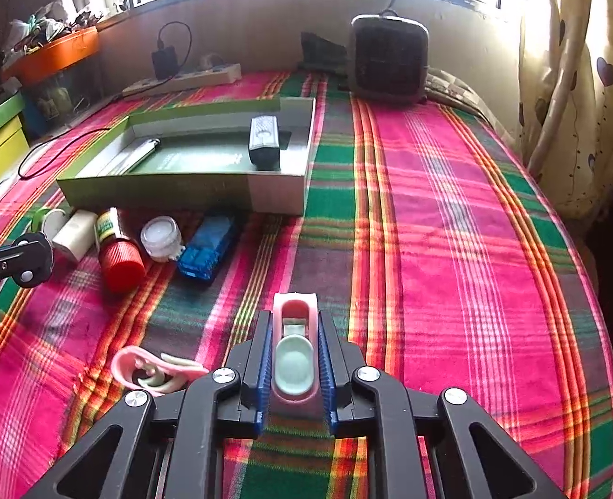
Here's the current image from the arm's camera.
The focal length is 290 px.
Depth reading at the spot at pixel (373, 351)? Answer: It's roughly 13.8 cm from the lens.
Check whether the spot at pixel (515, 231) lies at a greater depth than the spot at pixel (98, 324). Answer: yes
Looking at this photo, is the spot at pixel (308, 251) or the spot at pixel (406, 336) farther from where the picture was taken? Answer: The spot at pixel (308, 251) is the more distant one.
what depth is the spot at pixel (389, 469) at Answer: About 4.5 cm.
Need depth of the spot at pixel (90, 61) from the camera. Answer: I'd estimate 44.4 cm.
